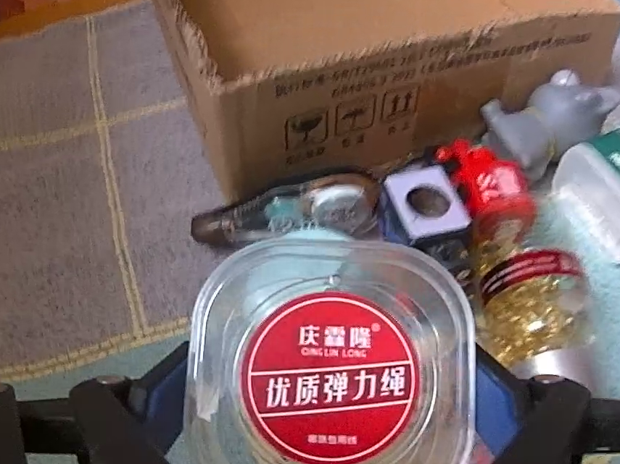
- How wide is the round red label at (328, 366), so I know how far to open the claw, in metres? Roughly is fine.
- I'd estimate 0.04 m.
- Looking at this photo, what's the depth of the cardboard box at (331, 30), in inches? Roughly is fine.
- Its depth is about 14 in.
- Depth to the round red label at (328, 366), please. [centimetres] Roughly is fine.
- It's about 13 cm away.
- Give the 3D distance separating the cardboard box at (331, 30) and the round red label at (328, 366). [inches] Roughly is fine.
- They're about 11 in apart.
